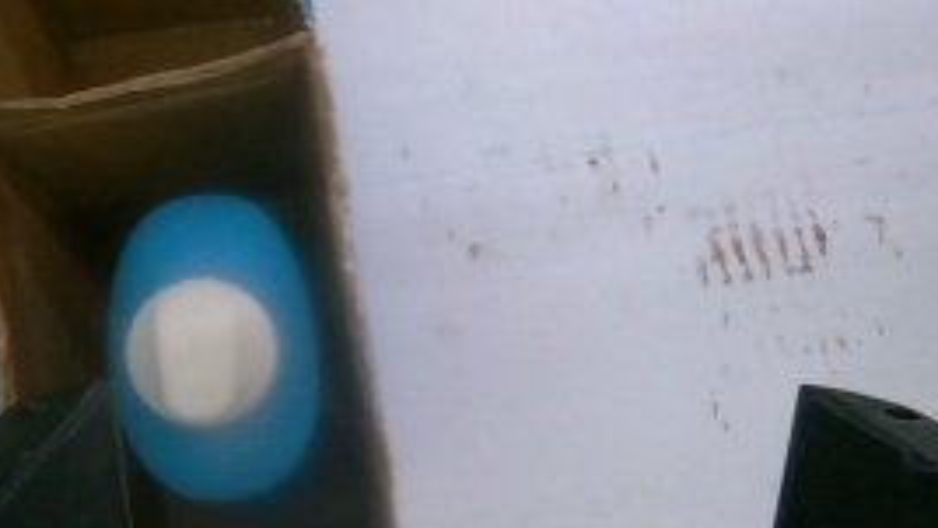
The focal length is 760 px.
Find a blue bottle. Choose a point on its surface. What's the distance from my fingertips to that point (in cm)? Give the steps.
Where the fingertips would meet: at (440, 414), depth ≈ 11.4 cm
Blue bottle: at (211, 344), depth ≈ 18.0 cm
Forward = object depth - fingertip depth = 18.0 - 11.4 = 6.6 cm
Right of the fingertips ≈ -4.8 cm
Down from the fingertips ≈ -1.2 cm
Distance = √(forward² + right² + down²) = √(6.6² + (-4.8)² + (-1.2)²) = 8.2 cm
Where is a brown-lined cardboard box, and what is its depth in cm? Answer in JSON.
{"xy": [131, 61], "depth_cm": 35.8}
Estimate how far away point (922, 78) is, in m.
0.40
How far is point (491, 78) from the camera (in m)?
0.38
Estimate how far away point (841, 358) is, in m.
0.39
